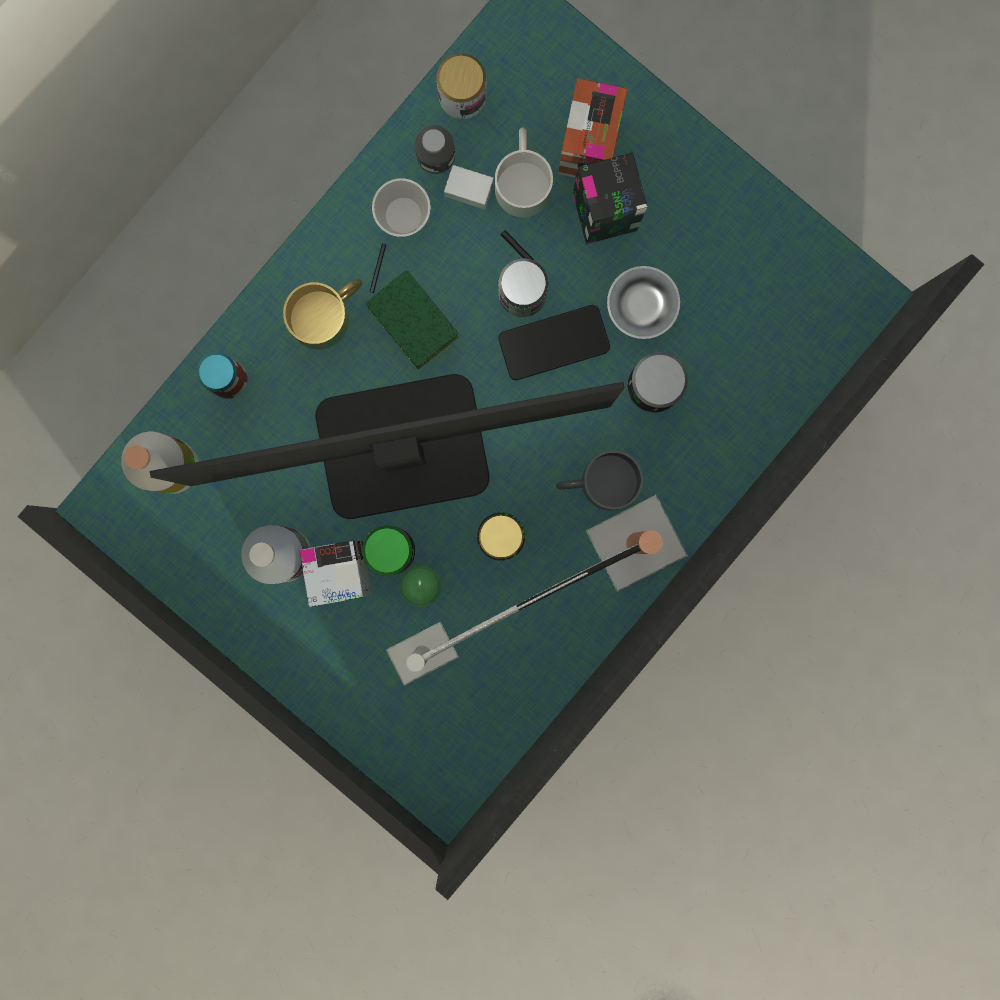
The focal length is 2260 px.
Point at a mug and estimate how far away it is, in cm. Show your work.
Location: (609, 480)
Endpoints: (589, 463), (620, 508)
Span in pixels = √((620 - 589)² + (508 - 463)²) = 55 px
Physical span ≈ 7.5 cm
Distance = focal length · physical span / span in pixels = 2260 · 7.5 / 55 = 308.2 cm
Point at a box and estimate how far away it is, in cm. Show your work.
Location: (591, 125)
Endpoints: (585, 164), (602, 83)
Span in pixels = √((602 - 585)² + (164 - 83)²) = 83 px
Physical span ≈ 10.7 cm
Distance = focal length · physical span / span in pixels = 2260 · 10.7 / 83 = 291.3 cm
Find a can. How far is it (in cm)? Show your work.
Location: (221, 375)
Endpoints: (210, 391), (233, 359)
Span in pixels = √((233 - 210)² + (391 - 359)²) = 39 px
Physical span ≈ 5.1 cm
Distance = focal length · physical span / span in pixels = 2260 · 5.1 / 39 = 295.5 cm
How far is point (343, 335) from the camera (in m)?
3.096
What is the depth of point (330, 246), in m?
3.108
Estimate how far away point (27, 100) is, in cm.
283.0
